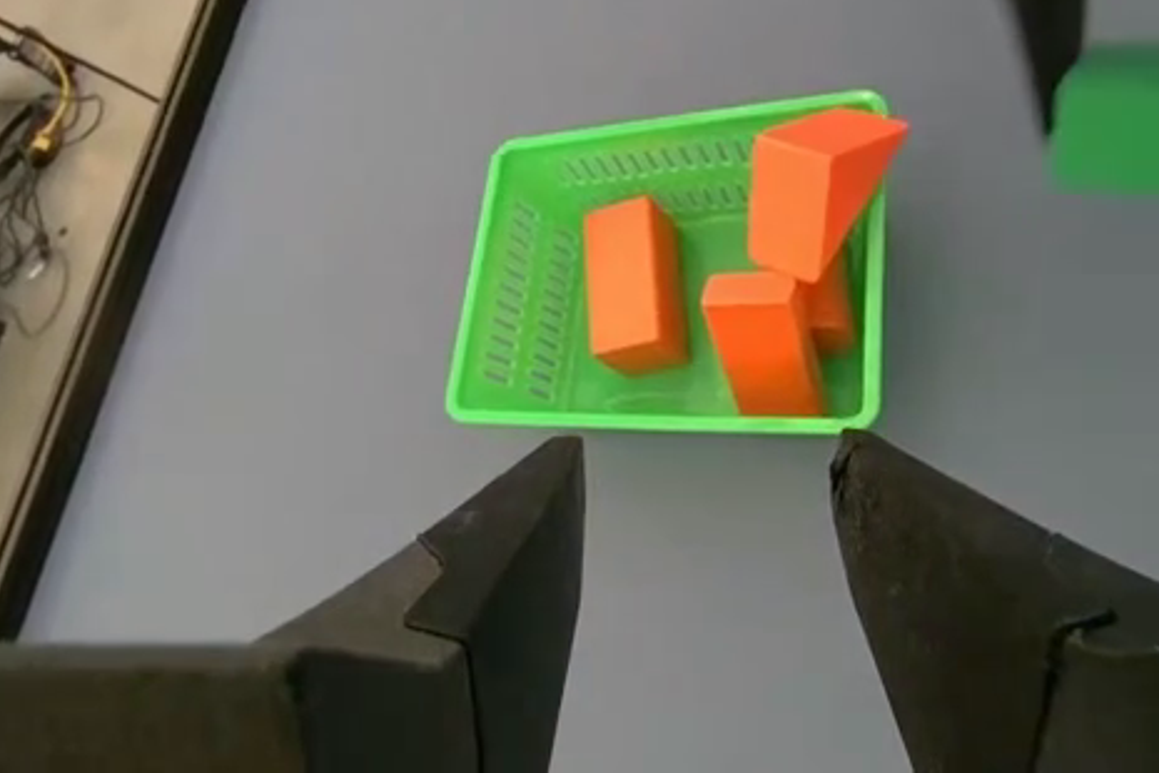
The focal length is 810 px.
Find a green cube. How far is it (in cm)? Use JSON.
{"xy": [1125, 120], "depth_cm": 20.7}
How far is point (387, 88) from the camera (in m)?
0.45
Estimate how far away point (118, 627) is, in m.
0.41
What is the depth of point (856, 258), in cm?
28.6
